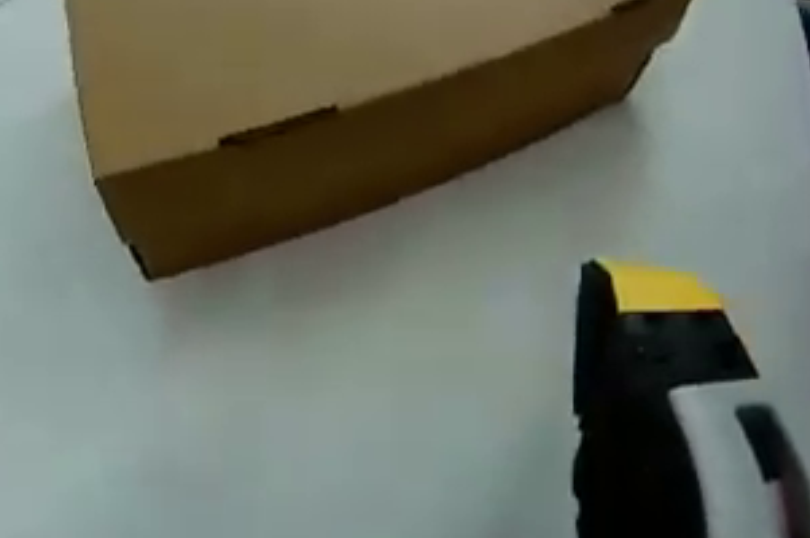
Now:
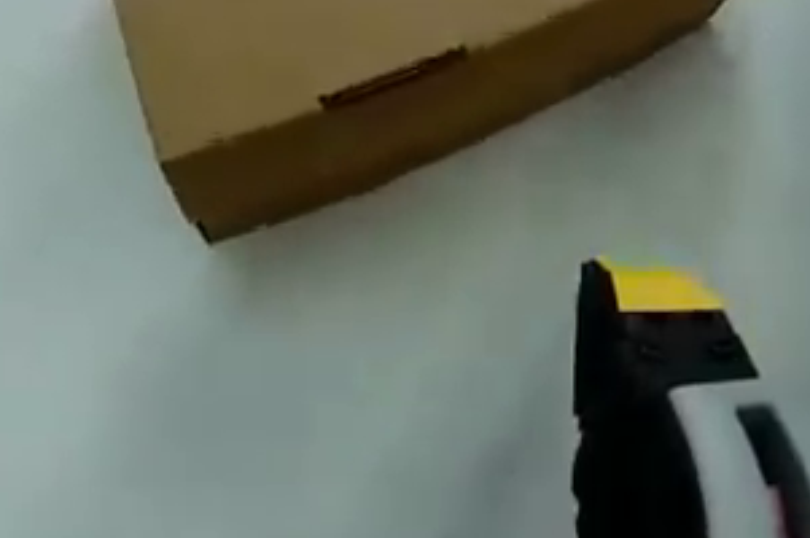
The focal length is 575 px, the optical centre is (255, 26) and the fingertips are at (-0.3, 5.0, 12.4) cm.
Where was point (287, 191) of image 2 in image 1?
[212, 228]
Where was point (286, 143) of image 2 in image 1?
[206, 177]
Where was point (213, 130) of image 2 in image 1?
[144, 156]
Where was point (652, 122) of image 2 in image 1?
[569, 184]
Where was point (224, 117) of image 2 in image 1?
[154, 147]
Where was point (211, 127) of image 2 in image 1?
[142, 155]
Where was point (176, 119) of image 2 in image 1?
[113, 147]
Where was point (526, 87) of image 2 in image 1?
[453, 142]
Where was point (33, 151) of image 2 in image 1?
[5, 199]
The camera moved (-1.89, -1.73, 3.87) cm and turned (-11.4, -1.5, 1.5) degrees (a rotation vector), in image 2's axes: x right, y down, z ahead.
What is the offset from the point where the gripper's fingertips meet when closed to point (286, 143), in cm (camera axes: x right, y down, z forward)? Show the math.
Match in image 1: (206, 177)
Lens distortion: small
Corrected for the turn = (206, 177) rotated by (11.4, 1.5, -1.5) degrees = (225, 60)
Shift in y = 60 − 143 = -83 px
Pixels from centre = 60 − 26 = 34 px
Depth = (focal length × move down − pixels from centre × move ahead) ÷ shift = (575 × (-1.73) − 34 × 3.87) ÷ (-83) = (-994.75 − 131.58) ÷ (-83) = -1126.33 ÷ (-83) = 13.6 cm
Right of the camera = (x − centre x) × depth ÷ focal length = (286 − 255) × 13.6 ÷ 575 = 0.7 cm
Down from the camera = (y − centre y) × depth ÷ focal length = (143 − 26) × 13.6 ÷ 575 = 2.8 cm
Offset = (right, down, depth) − fingertips = (0.7, 2.8, 13.6) − (-0.3, 5.0, 12.4) = (1.0, -2.2, 1.2) cm
Between the fingers? no
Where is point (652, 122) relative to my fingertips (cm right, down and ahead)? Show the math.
Match in image 1: (569, 184)
Lens distortion: too large to triangulate
Depth by eye ≈ 22.1 cm
Right of the camera ≈ 18.8 cm
Down from the camera ≈ 4.5 cm
Offset = (right, down, depth) − fingertips = (18.8, 4.5, 22.1) − (-0.3, 5.0, 12.4) = (19.1, -0.5, 9.7) cm
Between the fingers? no
